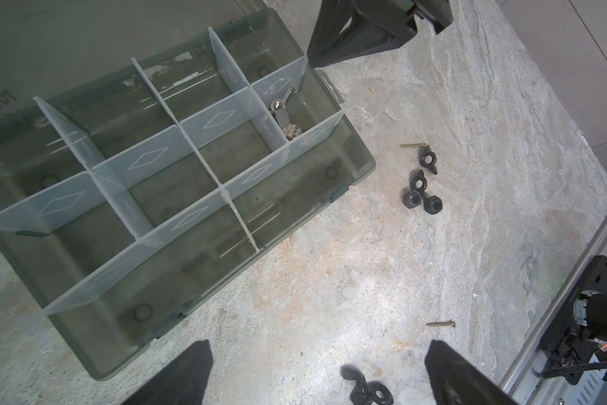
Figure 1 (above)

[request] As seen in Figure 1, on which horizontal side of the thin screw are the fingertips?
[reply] left
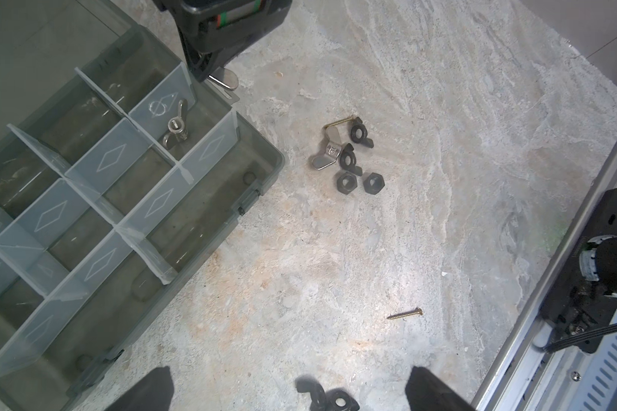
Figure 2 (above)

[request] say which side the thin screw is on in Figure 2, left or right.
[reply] right
